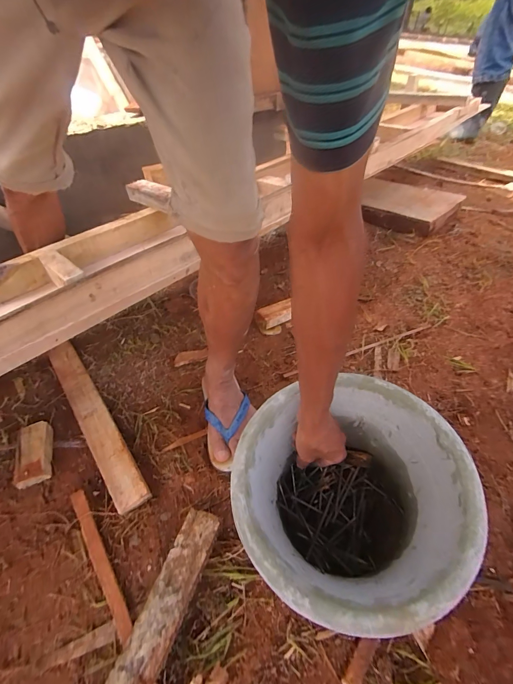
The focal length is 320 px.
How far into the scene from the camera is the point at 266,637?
0.44 metres

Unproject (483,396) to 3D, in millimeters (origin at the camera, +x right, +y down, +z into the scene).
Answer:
(496, 119, 693)

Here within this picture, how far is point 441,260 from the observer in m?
1.10

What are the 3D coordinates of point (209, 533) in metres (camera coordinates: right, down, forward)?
(-0.074, 0.304, 0.505)

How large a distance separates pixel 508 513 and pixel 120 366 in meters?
0.83

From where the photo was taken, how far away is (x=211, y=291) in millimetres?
465

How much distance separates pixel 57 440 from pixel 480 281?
1.25m

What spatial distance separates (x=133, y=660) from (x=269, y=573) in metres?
0.25

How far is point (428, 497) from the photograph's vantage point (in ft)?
1.42

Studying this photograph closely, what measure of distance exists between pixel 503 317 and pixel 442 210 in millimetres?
583

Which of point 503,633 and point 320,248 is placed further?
point 503,633

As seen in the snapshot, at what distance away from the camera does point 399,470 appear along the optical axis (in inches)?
20.04

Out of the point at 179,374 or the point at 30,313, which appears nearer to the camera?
the point at 30,313

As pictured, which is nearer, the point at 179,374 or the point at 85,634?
the point at 85,634

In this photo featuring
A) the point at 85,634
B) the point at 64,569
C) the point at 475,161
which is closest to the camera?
the point at 85,634

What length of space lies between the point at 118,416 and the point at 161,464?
0.16 meters

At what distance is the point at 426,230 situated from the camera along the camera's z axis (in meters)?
1.21

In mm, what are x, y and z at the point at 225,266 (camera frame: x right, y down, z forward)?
(-38, -95, 400)

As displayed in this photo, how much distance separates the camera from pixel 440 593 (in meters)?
0.31

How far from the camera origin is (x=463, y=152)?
6.337 feet

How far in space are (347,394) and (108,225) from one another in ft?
2.14

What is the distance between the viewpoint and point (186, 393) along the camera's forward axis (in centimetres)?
74.9

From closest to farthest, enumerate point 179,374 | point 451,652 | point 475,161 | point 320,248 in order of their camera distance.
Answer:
point 320,248, point 451,652, point 179,374, point 475,161
